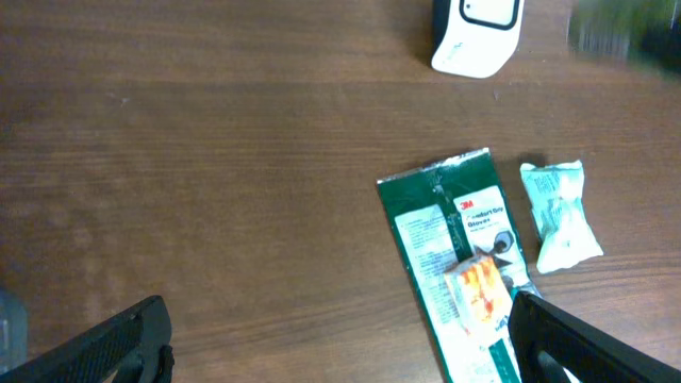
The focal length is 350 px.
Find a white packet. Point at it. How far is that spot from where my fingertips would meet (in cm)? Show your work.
Where the fingertips would meet: at (338, 314), depth ~ 9.5 cm
White packet: at (554, 182), depth ~ 38.2 cm
Forward = object depth - fingertip depth = 38.2 - 9.5 = 28.7 cm
Right of the fingertips ~ 23.8 cm
Down from the fingertips ~ -4.5 cm
Distance = sqrt(forward**2 + right**2 + down**2) = sqrt(28.7**2 + 23.8**2 + (-4.5)**2) = 37.6 cm
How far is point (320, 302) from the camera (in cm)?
33.8
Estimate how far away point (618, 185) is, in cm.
45.6
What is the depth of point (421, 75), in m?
0.429
